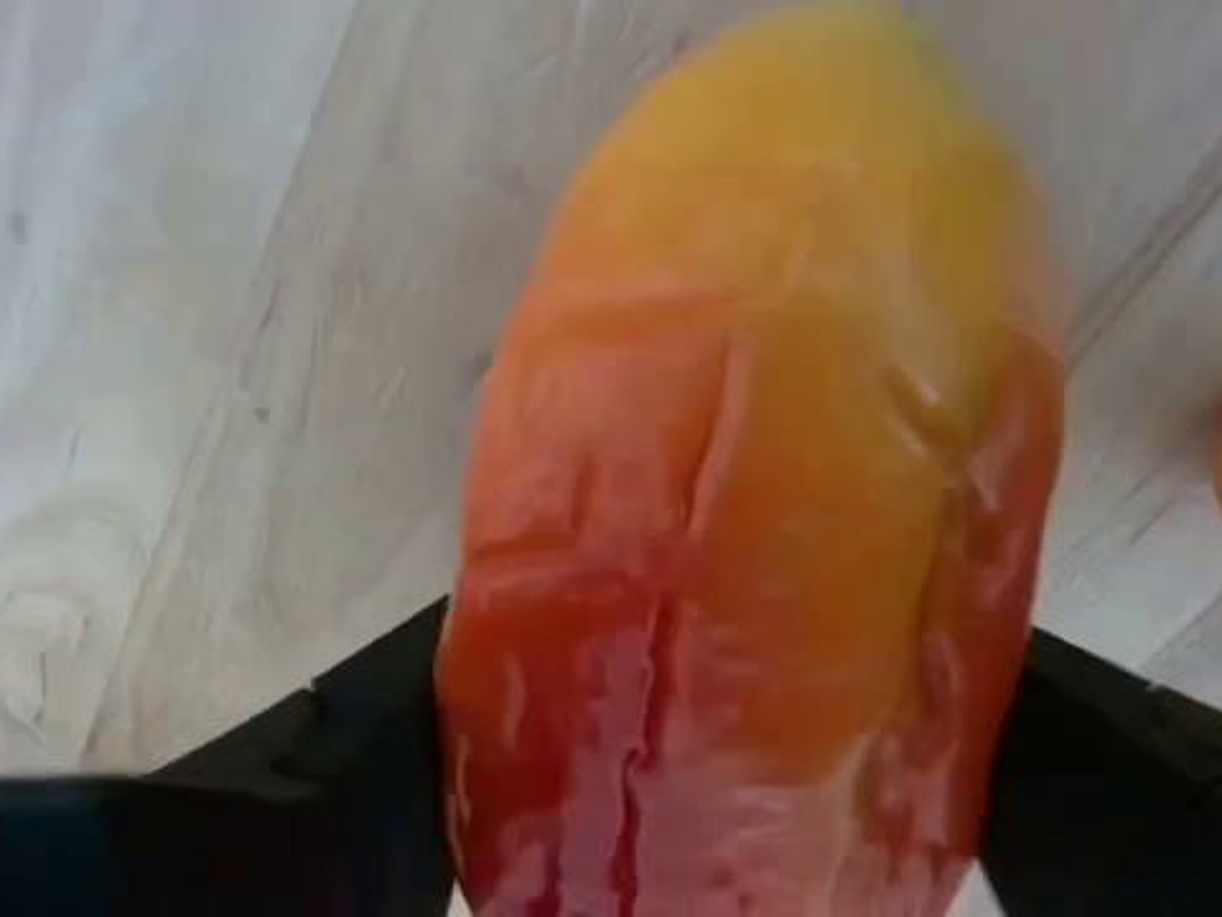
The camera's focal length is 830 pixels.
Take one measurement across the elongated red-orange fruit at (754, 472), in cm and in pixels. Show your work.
Physical span ≈ 5.2 cm
Edges: (477, 426), (1042, 521)
Apparent span = √((1042 - 477)² + (521 - 426)²) = 573 px
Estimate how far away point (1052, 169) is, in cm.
9.3
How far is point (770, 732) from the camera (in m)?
0.073
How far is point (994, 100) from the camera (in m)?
0.091
